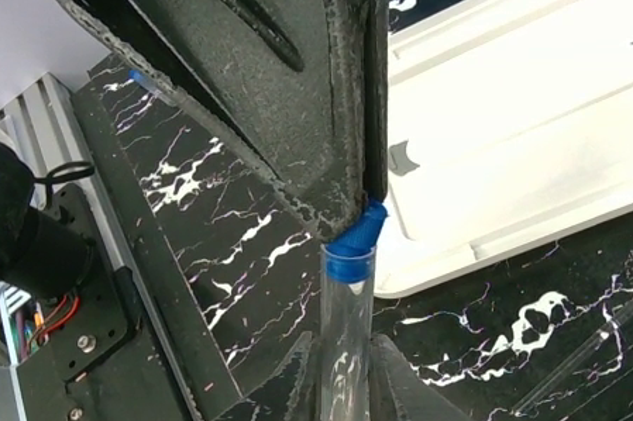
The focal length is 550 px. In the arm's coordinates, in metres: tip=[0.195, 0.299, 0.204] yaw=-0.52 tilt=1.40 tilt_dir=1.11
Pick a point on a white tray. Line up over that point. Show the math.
White tray: pixel (537, 128)
Going straight down, the gripper lands at: (347, 351)
Error right in the picture: about 0.071 m
Error up in the picture: about 0.215 m
Picture right, in the arm's axes = (cos(yaw), sin(yaw)) = (cos(-0.52), sin(-0.52)) = (0.868, -0.497)
Picture up, in the arm's axes = (-sin(yaw), cos(yaw)) = (0.497, 0.868)
Move = error right * picture right + error up * picture up = 0.071 * (0.868, -0.497) + 0.215 * (0.497, 0.868) = (0.168, 0.151) m
New position = tip + move = (0.195, 0.299) + (0.168, 0.151) = (0.363, 0.450) m
Length of the move = sqrt(0.168^2 + 0.151^2) = 0.226 m
Lined up before moving (within 0.02 m)? 0.226 >= 0.02, so no
